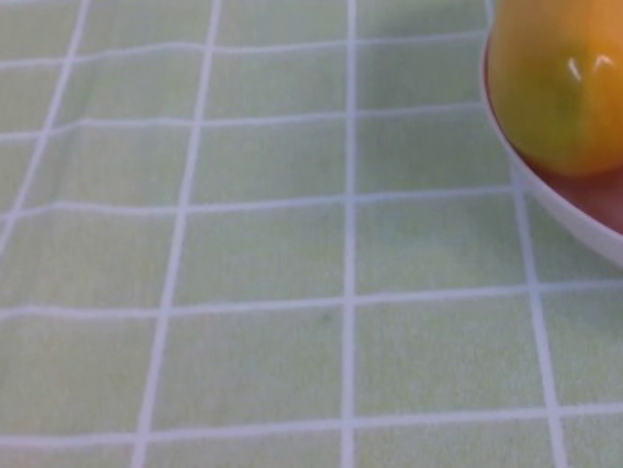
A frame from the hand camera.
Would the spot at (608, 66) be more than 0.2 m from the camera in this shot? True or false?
true
